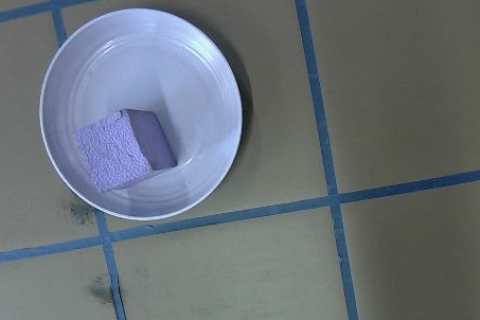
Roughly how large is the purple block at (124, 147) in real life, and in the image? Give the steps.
Actual size ≈ 7.4 cm
Opposite edges: (88, 163), (162, 131)
Apparent size = √((162 - 88)² + (163 - 131)²) = 81 px
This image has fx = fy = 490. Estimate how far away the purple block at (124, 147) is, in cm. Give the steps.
Depth = focal length × actual size / apparent size = 490 × 7.4 / 81 = 44.8 cm
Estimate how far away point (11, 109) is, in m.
0.502
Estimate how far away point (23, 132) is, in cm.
50.4
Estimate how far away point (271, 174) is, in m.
0.487
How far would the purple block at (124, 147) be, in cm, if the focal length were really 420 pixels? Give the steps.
Depth = focal length × actual size / apparent size = 420 × 7.4 / 81 = 38.4 cm
